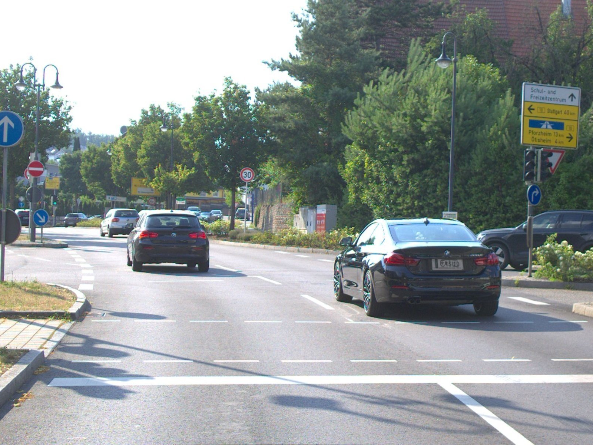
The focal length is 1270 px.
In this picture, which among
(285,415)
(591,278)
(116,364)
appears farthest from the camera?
(591,278)

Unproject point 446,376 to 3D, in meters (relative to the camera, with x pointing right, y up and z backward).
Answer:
(1.34, -1.37, -11.40)

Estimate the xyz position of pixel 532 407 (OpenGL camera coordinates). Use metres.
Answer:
(1.81, -1.41, -9.80)

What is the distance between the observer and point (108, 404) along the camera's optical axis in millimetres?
9727

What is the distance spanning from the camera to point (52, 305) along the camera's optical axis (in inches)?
685

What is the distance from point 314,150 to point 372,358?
140 ft

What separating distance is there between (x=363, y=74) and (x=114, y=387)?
152 feet

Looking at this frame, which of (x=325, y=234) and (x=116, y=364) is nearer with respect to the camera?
(x=116, y=364)

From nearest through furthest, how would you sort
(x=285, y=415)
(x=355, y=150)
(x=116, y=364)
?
1. (x=285, y=415)
2. (x=116, y=364)
3. (x=355, y=150)

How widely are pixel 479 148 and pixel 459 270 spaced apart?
26.1 meters

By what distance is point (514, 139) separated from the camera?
39862 mm

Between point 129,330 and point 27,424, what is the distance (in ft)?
21.0

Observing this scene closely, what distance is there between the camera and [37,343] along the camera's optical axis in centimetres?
1351

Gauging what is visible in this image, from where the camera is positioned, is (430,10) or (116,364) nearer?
(116,364)

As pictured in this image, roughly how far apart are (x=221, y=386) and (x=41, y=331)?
458cm

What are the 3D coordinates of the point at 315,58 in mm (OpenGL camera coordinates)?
(833, 7313, -57045)

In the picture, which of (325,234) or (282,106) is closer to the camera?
(325,234)

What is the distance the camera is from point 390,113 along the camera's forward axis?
44.2 m

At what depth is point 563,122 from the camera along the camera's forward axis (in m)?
37.4

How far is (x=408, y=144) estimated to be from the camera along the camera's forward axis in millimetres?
45131

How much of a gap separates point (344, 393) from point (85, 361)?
10.1ft

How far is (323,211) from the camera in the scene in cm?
5346

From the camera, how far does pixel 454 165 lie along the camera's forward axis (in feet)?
141
